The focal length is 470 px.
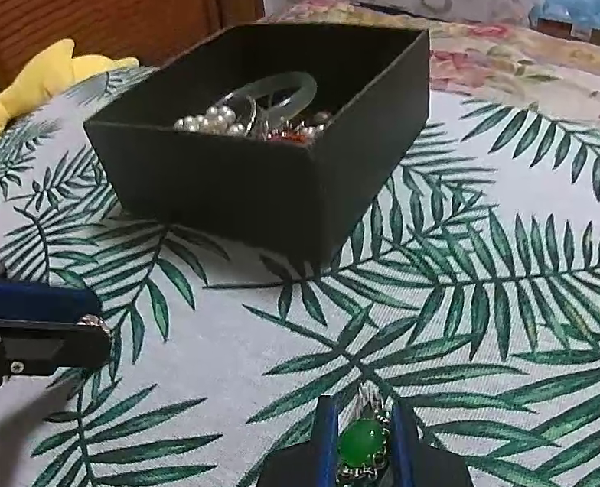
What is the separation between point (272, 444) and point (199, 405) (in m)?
0.031

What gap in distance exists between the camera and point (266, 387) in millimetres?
153

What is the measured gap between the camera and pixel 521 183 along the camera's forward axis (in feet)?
0.684

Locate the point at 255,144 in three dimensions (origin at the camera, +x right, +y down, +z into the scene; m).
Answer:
(-0.015, -0.034, 0.159)

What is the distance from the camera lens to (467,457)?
0.122 metres

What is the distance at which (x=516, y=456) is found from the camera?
11.9 cm

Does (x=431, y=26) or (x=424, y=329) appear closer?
(x=424, y=329)

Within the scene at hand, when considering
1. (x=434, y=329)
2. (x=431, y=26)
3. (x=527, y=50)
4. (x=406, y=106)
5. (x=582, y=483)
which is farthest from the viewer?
(x=431, y=26)

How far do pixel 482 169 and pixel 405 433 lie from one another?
161 millimetres

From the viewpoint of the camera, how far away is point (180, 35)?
1.218 metres

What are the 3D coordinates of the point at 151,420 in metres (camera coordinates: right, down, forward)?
(-0.053, 0.060, 0.151)

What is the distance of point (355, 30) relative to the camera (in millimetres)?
241

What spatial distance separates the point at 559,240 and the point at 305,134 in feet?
0.409

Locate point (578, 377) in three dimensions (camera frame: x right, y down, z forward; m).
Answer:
(0.092, 0.043, 0.132)

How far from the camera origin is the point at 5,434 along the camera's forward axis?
0.155 metres

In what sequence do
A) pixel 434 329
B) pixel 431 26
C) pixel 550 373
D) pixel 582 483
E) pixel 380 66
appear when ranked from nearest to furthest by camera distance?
pixel 582 483 → pixel 550 373 → pixel 434 329 → pixel 380 66 → pixel 431 26

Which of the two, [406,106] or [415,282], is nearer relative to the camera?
[415,282]

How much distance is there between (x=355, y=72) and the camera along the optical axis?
0.840 feet

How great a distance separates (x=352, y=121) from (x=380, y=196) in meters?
0.054

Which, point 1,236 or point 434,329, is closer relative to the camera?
point 434,329

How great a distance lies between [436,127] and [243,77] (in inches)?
5.01

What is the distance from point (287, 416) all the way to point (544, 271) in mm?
112

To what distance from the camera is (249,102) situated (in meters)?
0.227
